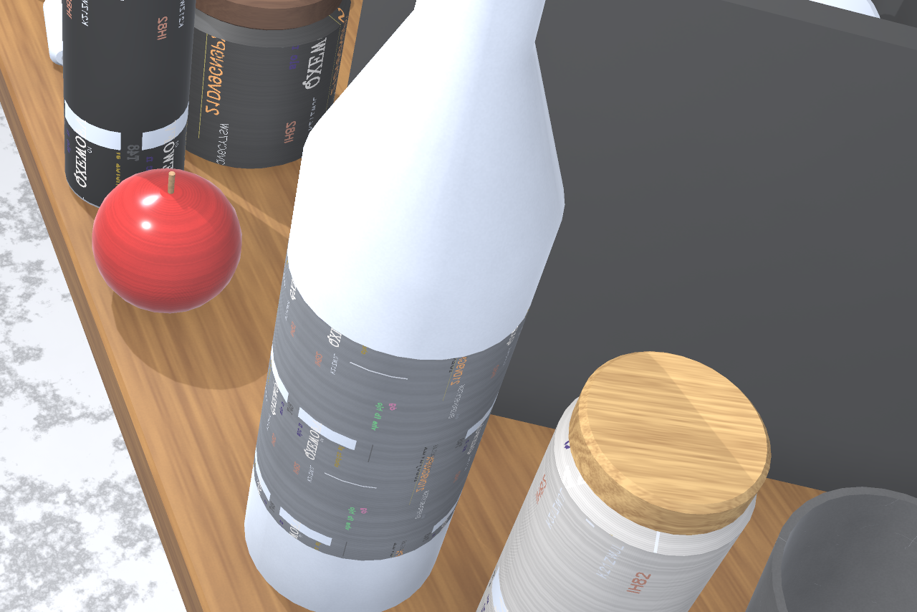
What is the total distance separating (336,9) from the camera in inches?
23.16

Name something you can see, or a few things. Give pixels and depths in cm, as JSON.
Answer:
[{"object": "jar", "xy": [635, 492], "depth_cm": 36.3}]

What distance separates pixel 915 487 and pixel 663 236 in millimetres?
181

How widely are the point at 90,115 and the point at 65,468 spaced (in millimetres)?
1079

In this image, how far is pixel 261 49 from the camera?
56.7 centimetres

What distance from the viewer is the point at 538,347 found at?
522 mm

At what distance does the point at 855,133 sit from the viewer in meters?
0.428

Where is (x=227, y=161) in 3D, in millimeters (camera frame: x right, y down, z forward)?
(-109, -68, 614)

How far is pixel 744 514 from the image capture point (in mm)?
387

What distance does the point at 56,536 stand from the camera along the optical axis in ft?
4.858

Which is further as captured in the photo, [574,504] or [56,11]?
[56,11]

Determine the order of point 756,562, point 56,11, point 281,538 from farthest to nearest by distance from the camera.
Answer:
point 56,11, point 756,562, point 281,538

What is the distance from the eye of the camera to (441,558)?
50.3 cm

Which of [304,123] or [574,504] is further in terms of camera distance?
[304,123]

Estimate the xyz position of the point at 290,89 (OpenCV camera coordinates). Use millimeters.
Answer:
(-76, -98, 590)

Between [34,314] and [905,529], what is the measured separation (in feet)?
4.686

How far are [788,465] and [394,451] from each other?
0.224 metres

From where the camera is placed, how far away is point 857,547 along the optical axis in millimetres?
452
